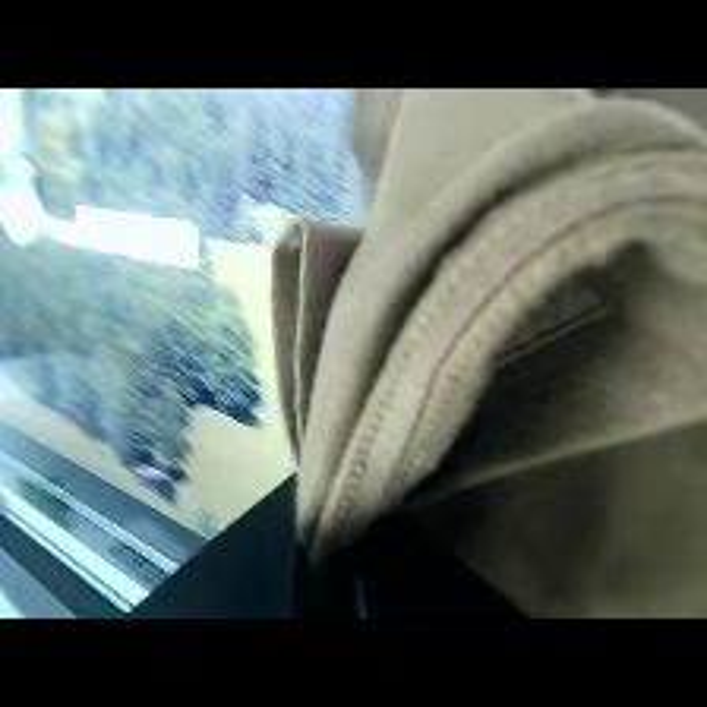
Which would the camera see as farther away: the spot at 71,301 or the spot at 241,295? The spot at 71,301.
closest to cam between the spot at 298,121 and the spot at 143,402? The spot at 298,121.
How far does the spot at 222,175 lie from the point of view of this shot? 44.8 centimetres.
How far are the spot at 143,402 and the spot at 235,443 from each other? 11.6 centimetres.
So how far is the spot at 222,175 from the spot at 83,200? 18.2 centimetres.
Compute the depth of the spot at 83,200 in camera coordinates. 57.8 centimetres.
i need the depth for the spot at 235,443 49.8 centimetres.
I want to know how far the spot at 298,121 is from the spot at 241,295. 11.4 centimetres.
